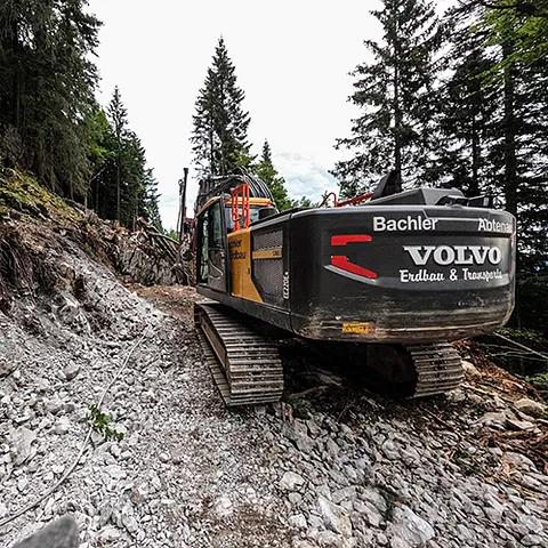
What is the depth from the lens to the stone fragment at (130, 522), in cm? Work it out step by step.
Edges: (124, 504), (135, 536)
Real size across the view ≈ 20.0 cm
Apparent size = √((135 - 124)² + (536 - 504)²) = 34 px
Focal length ≈ 350 px
Depth = focal length × real size / apparent size = 350 × 20.0 / 34 = 205.9 cm
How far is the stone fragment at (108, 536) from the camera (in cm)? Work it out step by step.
Edges: (96, 536), (120, 536)
Real size across the view ≈ 13.5 cm
Apparent size = 120 - 96 = 24 px
Depth = focal length × real size / apparent size = 350 × 13.5 / 24 = 196.9 cm
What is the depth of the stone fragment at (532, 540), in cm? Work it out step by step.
Edges: (520, 540), (547, 540)
Real size across the view ≈ 17.8 cm
Apparent size = 547 - 520 = 27 px
Depth = focal length × real size / apparent size = 350 × 17.8 / 27 = 230.7 cm
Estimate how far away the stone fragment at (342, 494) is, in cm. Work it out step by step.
Edges: (332, 498), (356, 491)
Real size across the view ≈ 17.6 cm
Apparent size = √((356 - 332)² + (498 - 491)²) = 25 px
Depth = focal length × real size / apparent size = 350 × 17.6 / 25 = 246.4 cm
